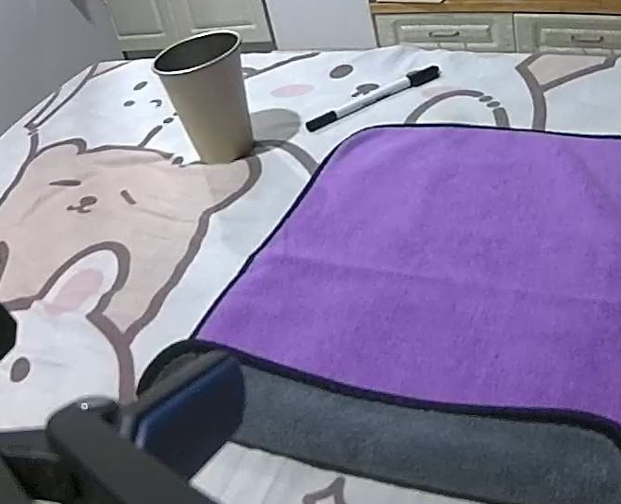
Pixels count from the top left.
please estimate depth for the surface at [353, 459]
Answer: about 34.7 cm
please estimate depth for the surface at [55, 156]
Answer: about 75.4 cm
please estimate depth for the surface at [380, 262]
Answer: about 47.3 cm
